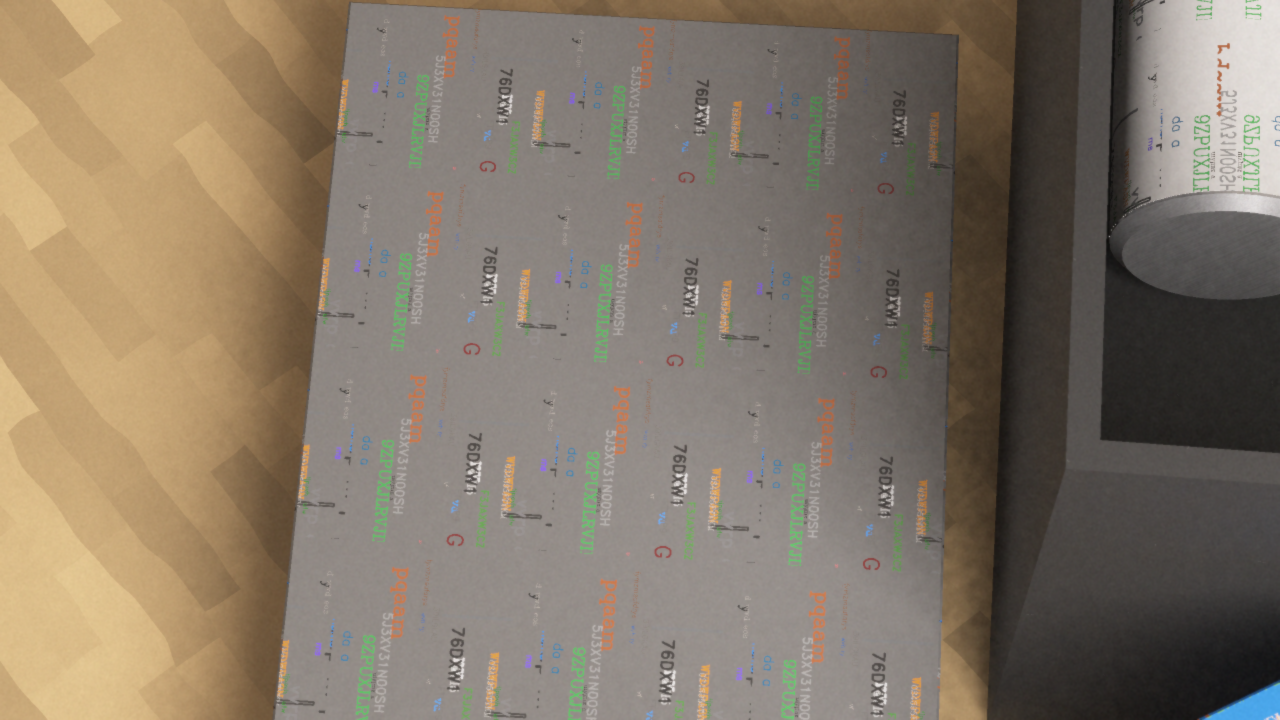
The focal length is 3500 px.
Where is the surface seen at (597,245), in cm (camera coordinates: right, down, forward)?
(-1.3, -3.6, 109.0)

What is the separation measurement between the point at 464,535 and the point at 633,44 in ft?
0.572

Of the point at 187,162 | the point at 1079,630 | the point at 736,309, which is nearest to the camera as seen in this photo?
the point at 1079,630

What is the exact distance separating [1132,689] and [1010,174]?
0.199 m

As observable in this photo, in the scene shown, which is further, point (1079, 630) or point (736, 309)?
point (736, 309)

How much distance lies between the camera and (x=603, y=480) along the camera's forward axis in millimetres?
1059

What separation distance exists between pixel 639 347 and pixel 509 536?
7.3 cm

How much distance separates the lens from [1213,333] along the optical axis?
1136 mm

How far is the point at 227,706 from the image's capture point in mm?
1090

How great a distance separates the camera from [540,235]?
109.1cm

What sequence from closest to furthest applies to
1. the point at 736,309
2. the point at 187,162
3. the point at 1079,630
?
the point at 1079,630 → the point at 736,309 → the point at 187,162

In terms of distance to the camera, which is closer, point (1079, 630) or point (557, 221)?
point (1079, 630)

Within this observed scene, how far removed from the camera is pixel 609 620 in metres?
1.042

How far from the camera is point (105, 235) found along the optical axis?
3.785ft

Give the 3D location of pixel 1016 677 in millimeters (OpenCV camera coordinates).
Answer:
(112, 94, 1042)

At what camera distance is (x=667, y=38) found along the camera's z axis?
1.118 metres

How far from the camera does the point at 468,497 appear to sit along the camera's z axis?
105.7 cm

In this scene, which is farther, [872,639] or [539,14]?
[539,14]

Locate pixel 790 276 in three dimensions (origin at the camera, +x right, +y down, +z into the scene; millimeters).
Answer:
(47, -26, 1086)

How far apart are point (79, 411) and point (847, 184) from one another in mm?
258

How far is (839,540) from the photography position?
1.052 meters

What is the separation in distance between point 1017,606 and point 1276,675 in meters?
0.082
